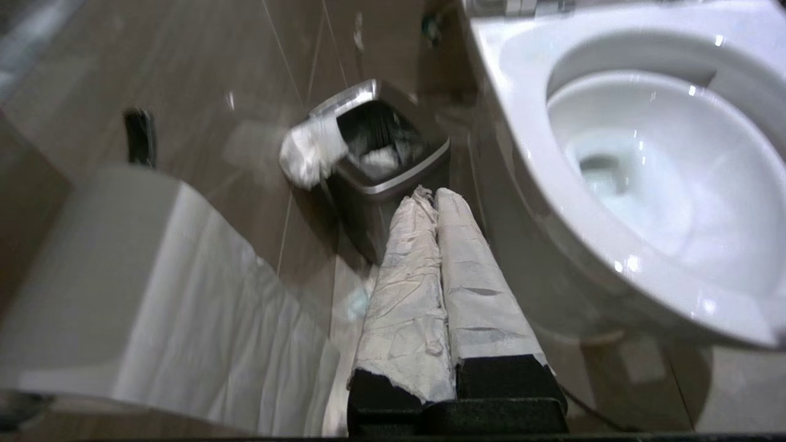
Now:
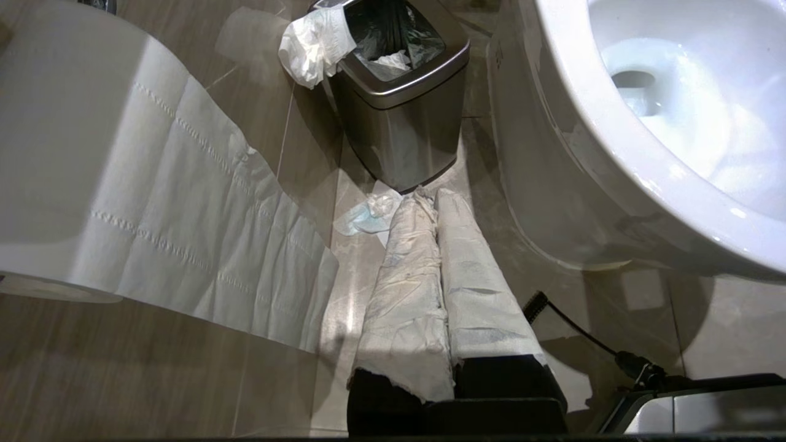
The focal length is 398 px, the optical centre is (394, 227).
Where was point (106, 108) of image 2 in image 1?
[147, 247]
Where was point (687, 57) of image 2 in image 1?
[644, 143]
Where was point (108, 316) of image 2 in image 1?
[121, 423]
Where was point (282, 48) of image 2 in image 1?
[282, 154]
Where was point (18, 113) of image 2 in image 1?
[80, 257]
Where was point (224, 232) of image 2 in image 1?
[236, 338]
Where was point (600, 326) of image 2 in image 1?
[605, 401]
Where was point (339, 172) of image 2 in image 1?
[336, 259]
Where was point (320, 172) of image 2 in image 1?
[318, 260]
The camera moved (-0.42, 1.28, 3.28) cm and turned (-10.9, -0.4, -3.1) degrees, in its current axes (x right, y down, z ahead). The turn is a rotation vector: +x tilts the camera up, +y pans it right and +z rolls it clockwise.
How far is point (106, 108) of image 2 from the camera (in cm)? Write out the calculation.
In image 1: (147, 247)
Lens distortion: small
Corrected for the turn = (147, 247) rotated by (10.9, 0.4, 3.1) degrees = (149, 158)
Parallax in y = 158 - 108 = 50 px
Pixels from centre = 158 - 227 = -69 px
Depth = (focal length · move down - pixels from centre · move ahead) / parallax = (398 · 1.28 - (-69) · 3.28) / 50 = (509.44 - (-226.32)) / 50 = 735.76 / 50 = 14.7 cm
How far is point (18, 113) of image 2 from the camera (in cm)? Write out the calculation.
In image 1: (80, 257)
Lens distortion: too large to triangulate
Estimated depth ≈ 13.2 cm
